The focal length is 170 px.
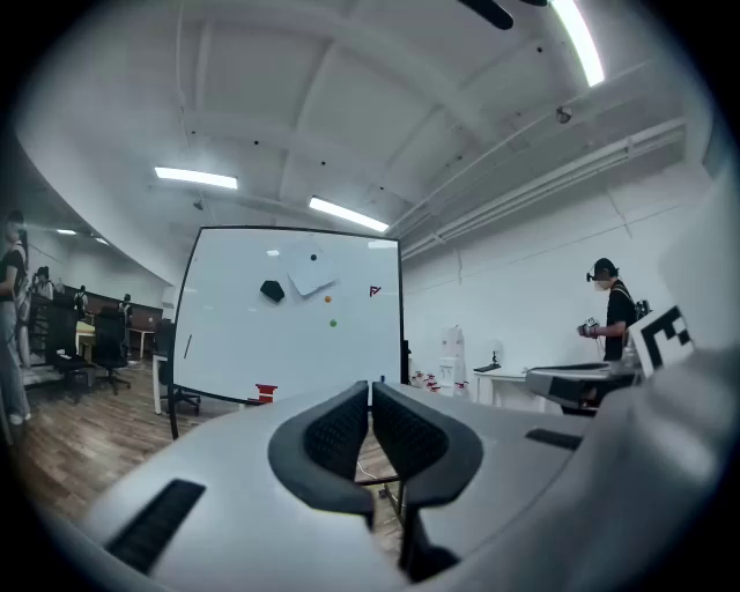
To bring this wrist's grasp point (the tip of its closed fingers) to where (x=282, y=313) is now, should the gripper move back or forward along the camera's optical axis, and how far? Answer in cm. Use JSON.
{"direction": "forward", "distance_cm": 68.2}

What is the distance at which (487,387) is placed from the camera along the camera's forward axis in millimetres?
1996

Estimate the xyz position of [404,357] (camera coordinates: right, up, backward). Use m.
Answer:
(0.178, -0.320, -0.868)

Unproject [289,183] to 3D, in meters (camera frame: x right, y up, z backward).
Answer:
(-1.489, 2.107, -2.754)

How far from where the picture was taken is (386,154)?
90.86 inches

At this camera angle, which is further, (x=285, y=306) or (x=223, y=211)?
(x=223, y=211)

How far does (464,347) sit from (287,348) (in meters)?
2.794

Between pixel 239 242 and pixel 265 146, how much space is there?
250.8 cm

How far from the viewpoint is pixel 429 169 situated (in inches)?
99.64

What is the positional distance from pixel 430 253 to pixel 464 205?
4.146 feet

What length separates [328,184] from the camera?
2881mm

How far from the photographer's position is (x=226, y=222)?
336.8 centimetres

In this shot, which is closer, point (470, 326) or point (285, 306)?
point (285, 306)

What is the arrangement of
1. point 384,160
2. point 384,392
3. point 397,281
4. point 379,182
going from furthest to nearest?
point 379,182 > point 384,160 > point 397,281 > point 384,392

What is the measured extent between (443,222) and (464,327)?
203.7 centimetres

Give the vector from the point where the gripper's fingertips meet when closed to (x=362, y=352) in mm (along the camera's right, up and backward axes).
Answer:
(-44, -220, -720)

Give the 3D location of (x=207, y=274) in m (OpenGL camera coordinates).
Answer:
(-0.879, 0.118, -0.743)

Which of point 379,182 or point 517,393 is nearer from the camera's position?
point 517,393

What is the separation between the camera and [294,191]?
9.707 feet

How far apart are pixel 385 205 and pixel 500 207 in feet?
7.184

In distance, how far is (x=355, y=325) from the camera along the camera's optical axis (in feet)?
2.808

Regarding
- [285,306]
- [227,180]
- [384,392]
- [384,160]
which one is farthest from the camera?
[384,160]

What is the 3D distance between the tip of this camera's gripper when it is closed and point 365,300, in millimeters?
790

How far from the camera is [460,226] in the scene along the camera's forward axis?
2.527 m

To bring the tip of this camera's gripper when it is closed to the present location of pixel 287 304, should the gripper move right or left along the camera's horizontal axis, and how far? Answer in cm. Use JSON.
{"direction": "left", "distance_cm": 41.1}

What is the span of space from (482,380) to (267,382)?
2.526 meters

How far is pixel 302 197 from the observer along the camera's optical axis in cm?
312.1
